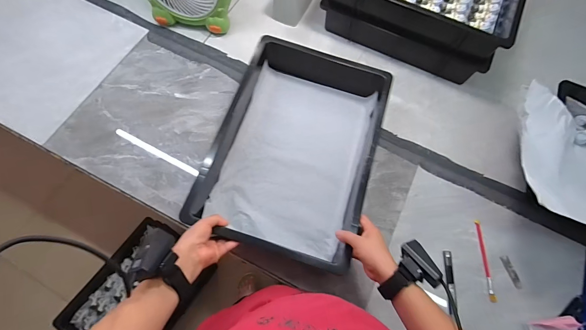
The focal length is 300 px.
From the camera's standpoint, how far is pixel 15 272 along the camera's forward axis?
1.712 meters

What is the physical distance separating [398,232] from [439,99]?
37.1 centimetres

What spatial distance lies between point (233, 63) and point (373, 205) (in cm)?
52.2

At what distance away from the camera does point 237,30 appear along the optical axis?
859 mm

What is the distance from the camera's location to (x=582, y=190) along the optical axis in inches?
23.89

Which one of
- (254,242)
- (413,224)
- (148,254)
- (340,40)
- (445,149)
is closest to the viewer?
(148,254)

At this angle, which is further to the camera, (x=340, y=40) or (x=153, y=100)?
(x=340, y=40)

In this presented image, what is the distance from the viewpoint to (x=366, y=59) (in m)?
0.812

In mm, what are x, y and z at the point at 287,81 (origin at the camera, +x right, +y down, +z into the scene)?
(-13, -207, 738)

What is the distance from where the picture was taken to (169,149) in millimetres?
713

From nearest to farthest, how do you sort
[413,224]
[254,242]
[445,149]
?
1. [254,242]
2. [413,224]
3. [445,149]

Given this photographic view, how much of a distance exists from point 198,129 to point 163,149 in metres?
0.095

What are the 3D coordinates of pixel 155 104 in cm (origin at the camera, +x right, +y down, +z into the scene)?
(-34.9, -15.3, 75.3)

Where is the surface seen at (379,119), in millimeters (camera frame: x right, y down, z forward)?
(181, -95, 624)

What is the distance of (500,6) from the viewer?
72.9cm

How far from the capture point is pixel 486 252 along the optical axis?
0.630 meters

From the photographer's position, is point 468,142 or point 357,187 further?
point 468,142

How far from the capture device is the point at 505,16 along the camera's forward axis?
2.364 ft

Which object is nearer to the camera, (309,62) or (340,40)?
(309,62)

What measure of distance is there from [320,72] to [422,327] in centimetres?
55.5

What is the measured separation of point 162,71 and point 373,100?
21.75 inches

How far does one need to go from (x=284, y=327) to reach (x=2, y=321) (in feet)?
7.269

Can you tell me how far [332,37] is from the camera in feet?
2.753
